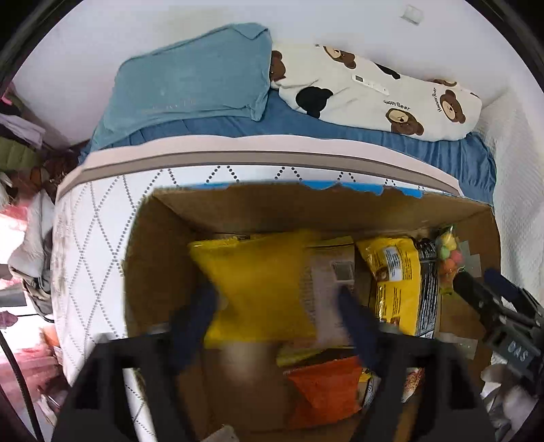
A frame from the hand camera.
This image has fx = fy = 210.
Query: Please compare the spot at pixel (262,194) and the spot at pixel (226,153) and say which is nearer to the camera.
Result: the spot at pixel (262,194)
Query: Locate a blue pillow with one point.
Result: (190,82)
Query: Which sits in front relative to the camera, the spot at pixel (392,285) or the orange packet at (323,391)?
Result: the orange packet at (323,391)
